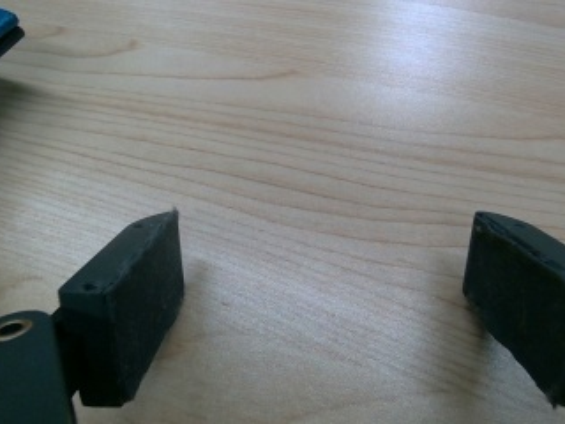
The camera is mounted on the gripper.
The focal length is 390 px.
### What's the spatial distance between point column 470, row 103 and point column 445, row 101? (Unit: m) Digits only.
0.008

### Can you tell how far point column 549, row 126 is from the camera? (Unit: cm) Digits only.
12.5

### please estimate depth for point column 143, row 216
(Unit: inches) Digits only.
4.5

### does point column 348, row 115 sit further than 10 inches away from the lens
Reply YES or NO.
NO.

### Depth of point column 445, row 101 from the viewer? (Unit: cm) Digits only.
13.3

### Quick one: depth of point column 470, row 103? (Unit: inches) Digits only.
5.2

